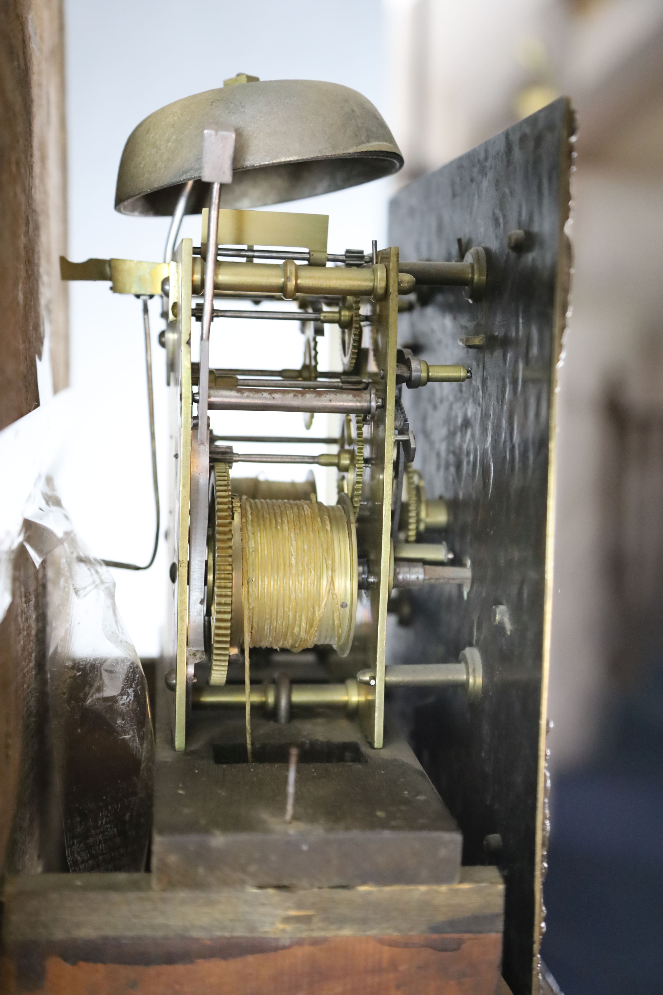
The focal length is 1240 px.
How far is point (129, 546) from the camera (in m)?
0.589
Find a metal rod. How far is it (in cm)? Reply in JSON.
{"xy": [153, 442], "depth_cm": 47.9}
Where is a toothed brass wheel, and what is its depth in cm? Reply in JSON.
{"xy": [219, 572], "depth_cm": 37.1}
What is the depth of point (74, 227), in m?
0.559
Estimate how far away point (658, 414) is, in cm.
53.6
